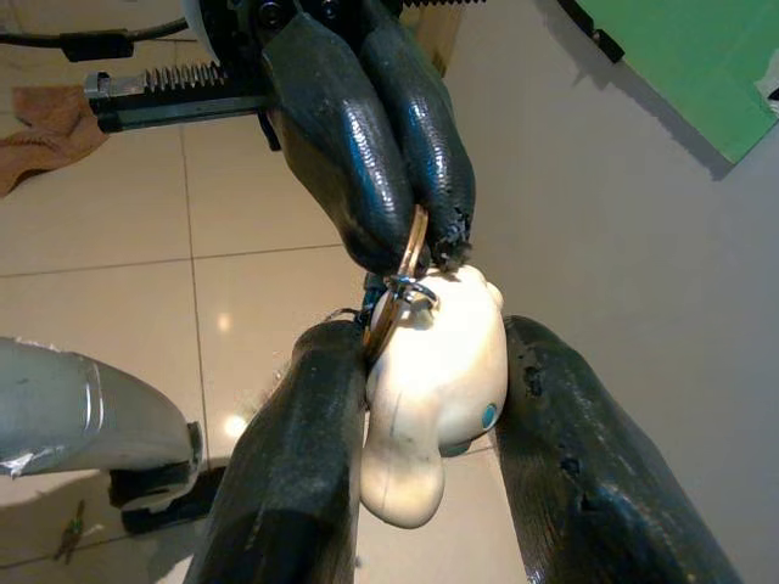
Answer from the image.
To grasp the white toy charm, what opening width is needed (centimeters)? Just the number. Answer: 2.1
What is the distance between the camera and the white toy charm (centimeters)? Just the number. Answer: 7.4
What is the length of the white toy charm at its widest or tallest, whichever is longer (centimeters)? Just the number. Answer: 4.3
